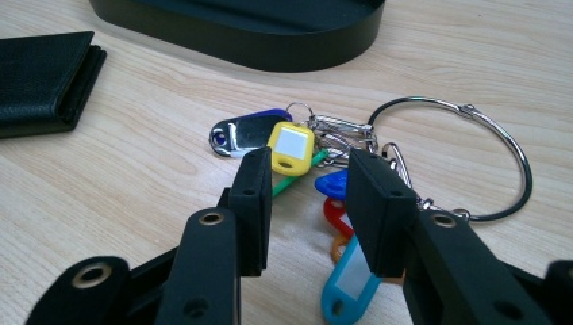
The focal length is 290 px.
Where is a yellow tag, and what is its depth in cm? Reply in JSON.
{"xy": [291, 140], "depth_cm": 14.4}
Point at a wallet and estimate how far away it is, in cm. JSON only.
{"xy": [50, 64], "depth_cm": 19.5}
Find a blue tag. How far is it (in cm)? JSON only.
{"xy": [353, 283], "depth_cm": 11.2}
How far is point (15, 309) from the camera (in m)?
0.122
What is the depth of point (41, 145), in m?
0.177
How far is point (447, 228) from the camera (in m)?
0.066
